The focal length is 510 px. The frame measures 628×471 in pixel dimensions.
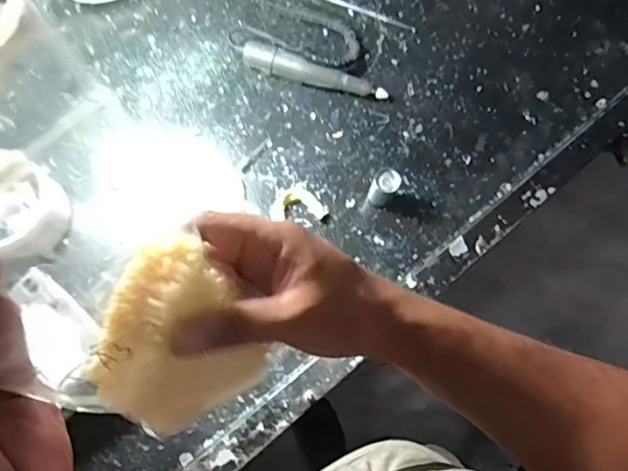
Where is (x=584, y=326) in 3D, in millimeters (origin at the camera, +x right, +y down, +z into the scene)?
(695, 232, 1304)

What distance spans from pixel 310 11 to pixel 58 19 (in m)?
0.295

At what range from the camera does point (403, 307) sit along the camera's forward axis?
295 mm

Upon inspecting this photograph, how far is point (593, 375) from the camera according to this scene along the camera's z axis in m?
0.304

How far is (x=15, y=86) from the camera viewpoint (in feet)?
1.856

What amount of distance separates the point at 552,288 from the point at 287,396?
1.047 meters

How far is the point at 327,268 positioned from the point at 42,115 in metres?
0.440

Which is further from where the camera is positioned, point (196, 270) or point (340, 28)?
point (340, 28)

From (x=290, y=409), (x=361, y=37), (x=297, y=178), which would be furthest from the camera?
(x=361, y=37)

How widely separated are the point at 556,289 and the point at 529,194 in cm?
86.8

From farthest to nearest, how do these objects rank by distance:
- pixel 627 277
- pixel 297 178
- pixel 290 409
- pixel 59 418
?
pixel 627 277 → pixel 297 178 → pixel 290 409 → pixel 59 418

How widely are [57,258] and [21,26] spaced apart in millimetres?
284

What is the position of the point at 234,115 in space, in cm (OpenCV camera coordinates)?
(-8.9, -13.4, 57.1)

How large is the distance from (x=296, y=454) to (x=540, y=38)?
975 millimetres

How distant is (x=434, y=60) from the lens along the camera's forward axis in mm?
601

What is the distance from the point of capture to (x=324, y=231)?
540mm

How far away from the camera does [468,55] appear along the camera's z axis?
0.606 metres

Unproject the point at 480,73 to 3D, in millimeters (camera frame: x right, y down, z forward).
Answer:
(196, -191, 598)

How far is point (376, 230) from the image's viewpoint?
541 mm

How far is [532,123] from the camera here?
0.583 meters

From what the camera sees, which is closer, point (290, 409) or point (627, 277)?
point (290, 409)

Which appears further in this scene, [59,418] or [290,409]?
[290,409]

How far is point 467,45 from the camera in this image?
1.998ft
